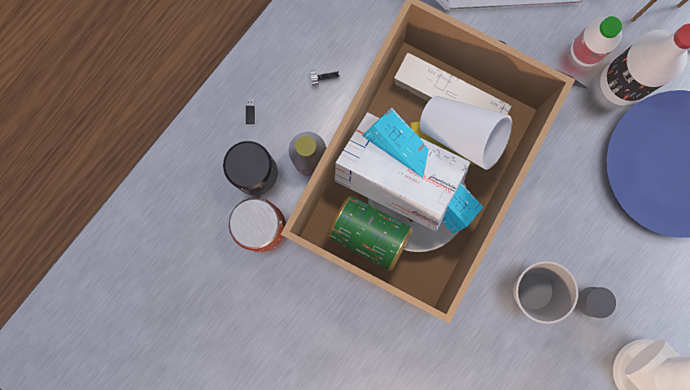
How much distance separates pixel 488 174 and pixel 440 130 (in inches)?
7.91

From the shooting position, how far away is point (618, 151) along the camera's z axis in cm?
148.3

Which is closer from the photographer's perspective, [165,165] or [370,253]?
[370,253]

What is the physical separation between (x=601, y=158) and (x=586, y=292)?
0.220 m

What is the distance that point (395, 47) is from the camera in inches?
55.98

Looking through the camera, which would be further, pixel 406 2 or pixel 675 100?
pixel 675 100

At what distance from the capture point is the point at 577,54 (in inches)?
58.55

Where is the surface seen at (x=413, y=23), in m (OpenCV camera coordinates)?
(0.103, -0.256, 1.390)

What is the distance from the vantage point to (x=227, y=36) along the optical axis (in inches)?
85.75

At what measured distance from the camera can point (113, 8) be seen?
2.188 meters

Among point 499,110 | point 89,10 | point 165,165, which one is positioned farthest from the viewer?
point 89,10

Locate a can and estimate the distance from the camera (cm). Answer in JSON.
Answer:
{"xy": [369, 232], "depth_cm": 136.4}

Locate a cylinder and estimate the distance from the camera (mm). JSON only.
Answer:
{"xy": [596, 302], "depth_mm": 1426}

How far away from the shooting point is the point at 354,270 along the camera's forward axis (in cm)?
127.0

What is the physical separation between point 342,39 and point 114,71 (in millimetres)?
846

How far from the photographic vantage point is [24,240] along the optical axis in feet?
7.032

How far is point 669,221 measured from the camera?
1475mm

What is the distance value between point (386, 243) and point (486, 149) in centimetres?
19.9

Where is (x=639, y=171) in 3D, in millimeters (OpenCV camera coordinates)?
(472, -39, 1492)
